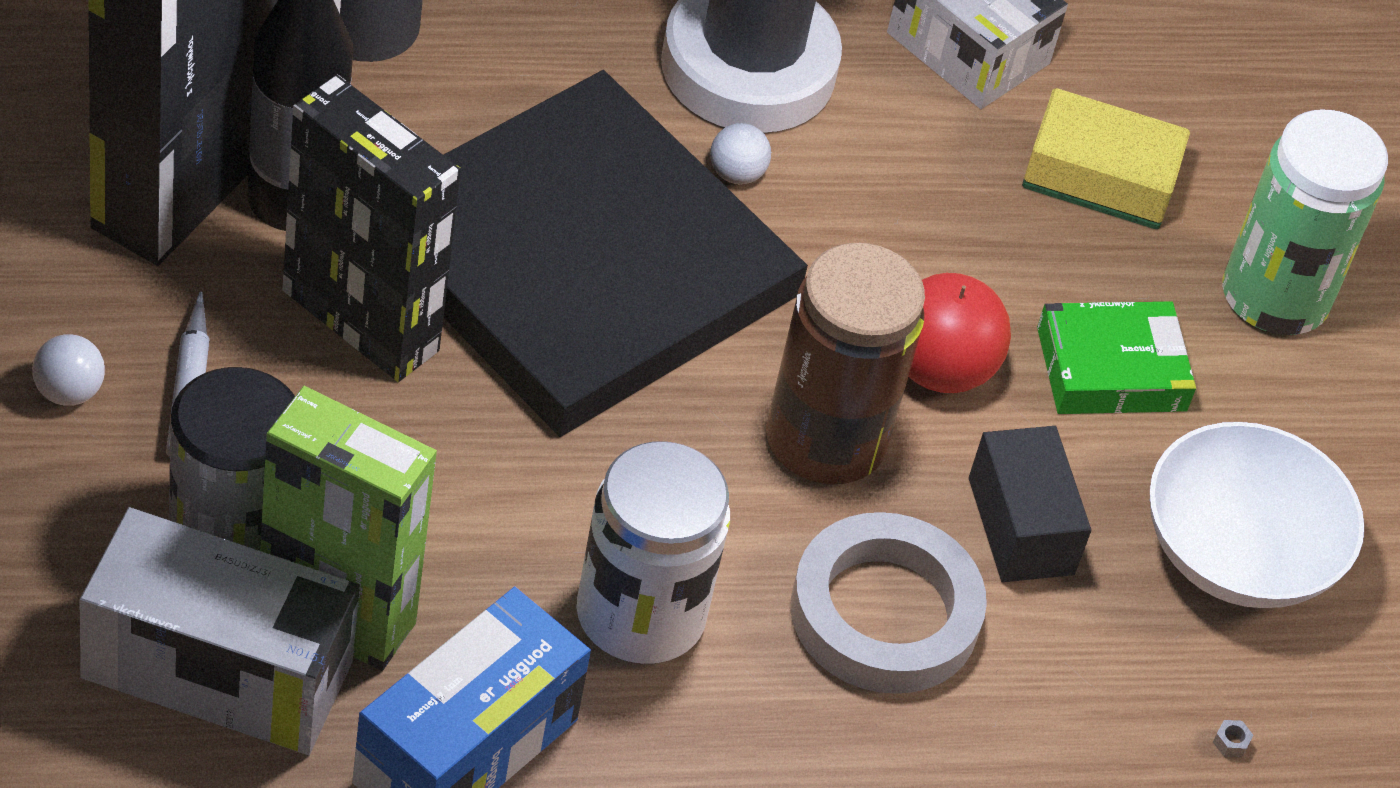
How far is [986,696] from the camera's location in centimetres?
204.9

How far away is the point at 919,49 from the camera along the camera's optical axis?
236.0 cm

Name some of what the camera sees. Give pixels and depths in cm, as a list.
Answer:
- jar [653,552]: 194.3 cm

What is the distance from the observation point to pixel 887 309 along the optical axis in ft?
6.649

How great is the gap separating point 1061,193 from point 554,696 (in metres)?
0.566

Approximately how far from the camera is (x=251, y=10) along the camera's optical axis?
2100 millimetres

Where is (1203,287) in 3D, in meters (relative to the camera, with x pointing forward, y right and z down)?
(2.272, 0.330, -0.070)

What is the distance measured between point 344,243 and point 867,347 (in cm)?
32.3

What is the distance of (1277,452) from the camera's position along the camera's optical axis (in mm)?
2153

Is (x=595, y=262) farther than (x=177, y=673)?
Yes

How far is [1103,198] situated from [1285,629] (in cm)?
33.9

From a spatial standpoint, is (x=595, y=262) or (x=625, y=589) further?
(x=595, y=262)

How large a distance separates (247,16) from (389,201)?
167 mm

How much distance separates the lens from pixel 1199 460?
2.149 metres

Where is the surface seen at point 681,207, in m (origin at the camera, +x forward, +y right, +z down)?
(2.214, -0.012, -0.119)

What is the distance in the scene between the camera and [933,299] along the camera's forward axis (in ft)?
7.039

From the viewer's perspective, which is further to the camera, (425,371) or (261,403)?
(425,371)

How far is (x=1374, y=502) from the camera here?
7.150ft
